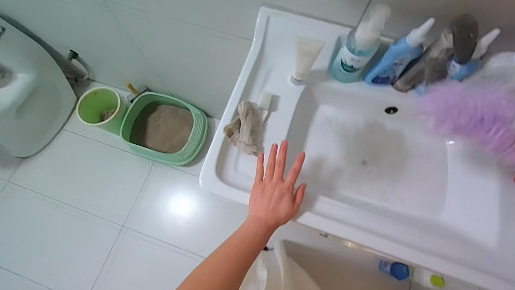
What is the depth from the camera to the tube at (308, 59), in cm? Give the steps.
Edges: (307, 38), (298, 84)
Physical span across the line of sight ≈ 11.0 cm
Apparent span = sqrt((307 - 298)^2 + (84 - 38)^2) = 47 px
Focal length ≈ 220 px
Distance from the camera = focal length * physical span / apparent span = 220 * 11.0 / 47 = 51.5 cm
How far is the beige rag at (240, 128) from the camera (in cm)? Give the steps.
Edges: (244, 100), (245, 153)
Physical span across the line of sight ≈ 12.3 cm
Apparent span = sqrt((245 - 244)^2 + (153 - 100)^2) = 53 px
Distance from the camera = focal length * physical span / apparent span = 220 * 12.3 / 53 = 51.1 cm
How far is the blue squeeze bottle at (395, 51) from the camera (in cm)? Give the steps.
Edges: (434, 19), (372, 84)
Physical span across the line of sight ≈ 20.3 cm
Apparent span = sqrt((434 - 372)^2 + (84 - 19)^2) = 90 px
Distance from the camera = focal length * physical span / apparent span = 220 * 20.3 / 90 = 49.6 cm
